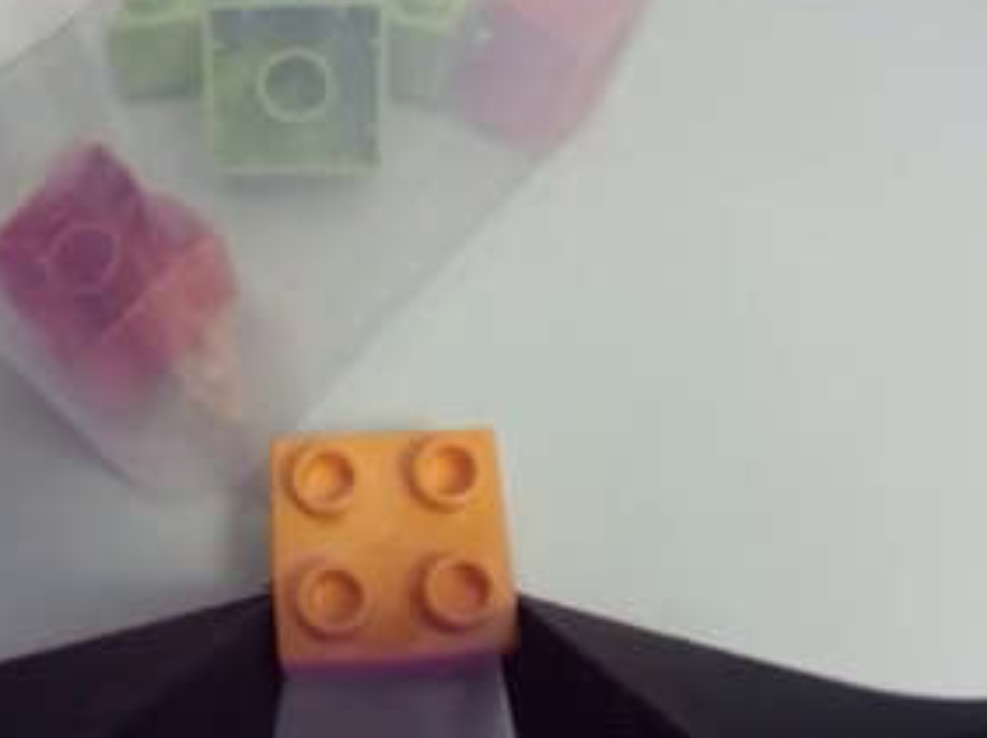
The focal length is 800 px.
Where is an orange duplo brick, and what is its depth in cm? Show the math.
Location: (390, 543)
Edge pixels: (272, 553), (506, 538)
Apparent span = √((506 - 272)² + (553 - 538)²) = 234 px
Real span ≈ 2.9 cm
Depth = focal length × real span / apparent span = 800 × 2.9 / 234 = 9.9 cm
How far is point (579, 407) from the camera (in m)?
0.137
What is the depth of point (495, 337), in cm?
14.2
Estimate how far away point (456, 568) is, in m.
0.095
